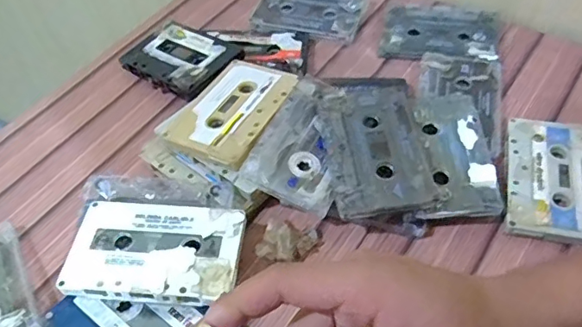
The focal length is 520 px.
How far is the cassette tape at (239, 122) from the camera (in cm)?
38.2
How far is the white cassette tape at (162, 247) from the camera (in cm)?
31.7
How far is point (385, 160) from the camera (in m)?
0.340
